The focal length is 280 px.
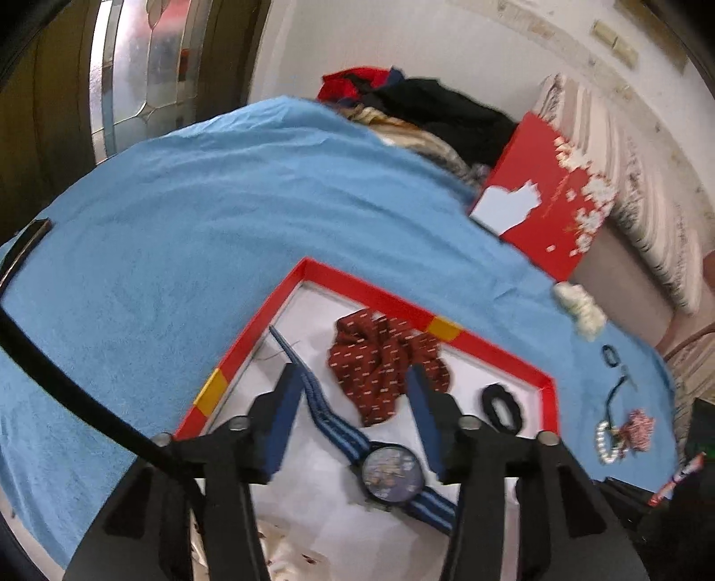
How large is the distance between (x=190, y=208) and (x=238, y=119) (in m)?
0.282

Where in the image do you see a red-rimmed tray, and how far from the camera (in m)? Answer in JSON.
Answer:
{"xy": [487, 349], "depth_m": 0.211}

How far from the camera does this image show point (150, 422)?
0.115m

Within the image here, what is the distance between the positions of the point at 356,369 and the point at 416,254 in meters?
0.176

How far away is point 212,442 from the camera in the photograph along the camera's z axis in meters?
0.066

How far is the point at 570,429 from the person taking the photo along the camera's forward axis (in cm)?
20.9

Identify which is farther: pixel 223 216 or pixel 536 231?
pixel 536 231

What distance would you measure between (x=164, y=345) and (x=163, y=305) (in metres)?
0.033

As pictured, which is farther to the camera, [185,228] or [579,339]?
[579,339]

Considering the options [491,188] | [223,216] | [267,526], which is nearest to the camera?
[267,526]

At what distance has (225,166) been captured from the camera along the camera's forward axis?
0.290 m

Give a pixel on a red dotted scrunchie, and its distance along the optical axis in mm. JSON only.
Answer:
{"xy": [380, 362], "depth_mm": 156}

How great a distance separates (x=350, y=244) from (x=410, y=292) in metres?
0.076

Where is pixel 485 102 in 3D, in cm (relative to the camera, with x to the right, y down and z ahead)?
(36.3, -55.1, 56.0)

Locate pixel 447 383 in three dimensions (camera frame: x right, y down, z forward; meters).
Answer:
(0.065, 0.060, 0.183)

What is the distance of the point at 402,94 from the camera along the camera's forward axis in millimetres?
514

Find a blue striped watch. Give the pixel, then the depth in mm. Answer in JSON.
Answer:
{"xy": [391, 472], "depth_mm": 131}

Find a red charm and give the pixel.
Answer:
[639,429]

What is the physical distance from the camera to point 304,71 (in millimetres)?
682

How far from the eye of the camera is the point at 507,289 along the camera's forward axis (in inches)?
12.70

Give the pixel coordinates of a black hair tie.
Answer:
[501,407]

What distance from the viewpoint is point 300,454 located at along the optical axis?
0.135m
